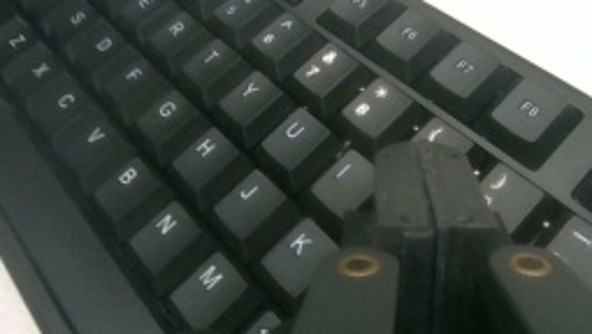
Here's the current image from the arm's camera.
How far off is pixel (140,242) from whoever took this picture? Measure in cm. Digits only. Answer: 12.5
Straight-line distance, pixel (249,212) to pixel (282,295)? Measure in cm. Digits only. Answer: 2.1
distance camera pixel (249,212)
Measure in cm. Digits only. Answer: 12.0
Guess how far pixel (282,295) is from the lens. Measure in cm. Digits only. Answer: 11.0
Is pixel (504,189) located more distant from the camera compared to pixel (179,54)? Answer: No
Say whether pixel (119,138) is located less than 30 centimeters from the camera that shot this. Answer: Yes
